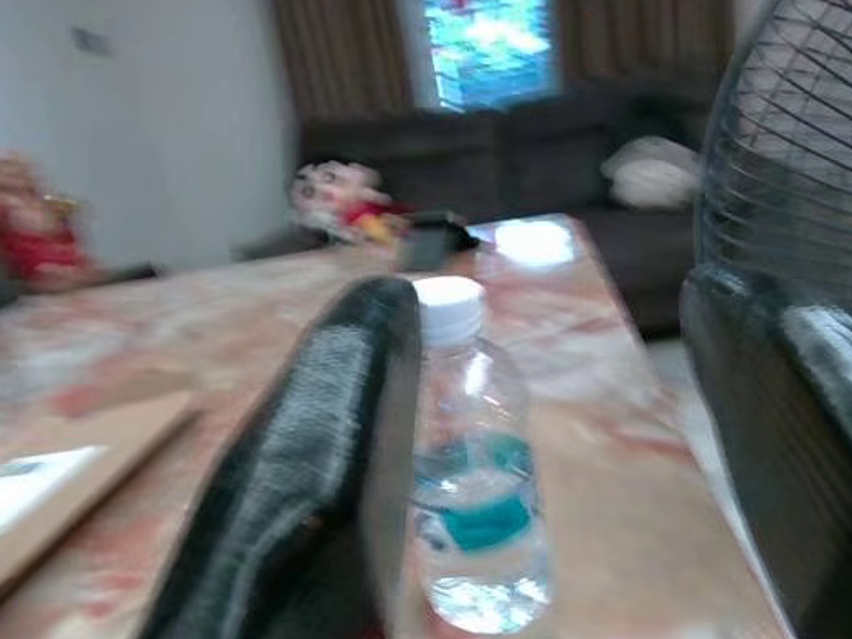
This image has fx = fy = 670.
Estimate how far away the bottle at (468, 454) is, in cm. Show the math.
Real span ≈ 13.7 cm
Edges: (445, 278), (493, 633)
Span in the image = √((493 - 445)² + (633 - 278)²) = 358 px
Depth = focal length × real span / span in the image = 670 × 13.7 / 358 = 25.6 cm
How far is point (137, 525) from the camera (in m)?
0.389
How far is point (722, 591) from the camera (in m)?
0.275
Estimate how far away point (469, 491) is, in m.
0.236
